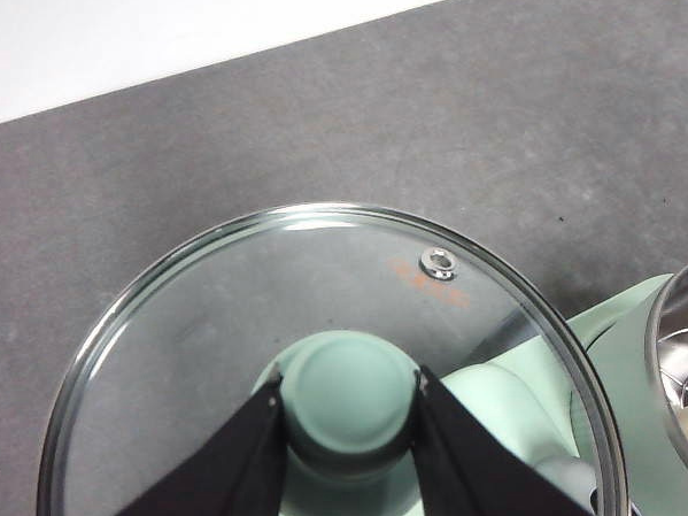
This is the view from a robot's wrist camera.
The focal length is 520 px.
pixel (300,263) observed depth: 17.5 cm
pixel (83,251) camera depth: 40.1 cm
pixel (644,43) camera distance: 57.4 cm
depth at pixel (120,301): 15.8 cm
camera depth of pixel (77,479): 14.1 cm
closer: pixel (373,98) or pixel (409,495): pixel (409,495)
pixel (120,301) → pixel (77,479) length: 5.0 cm
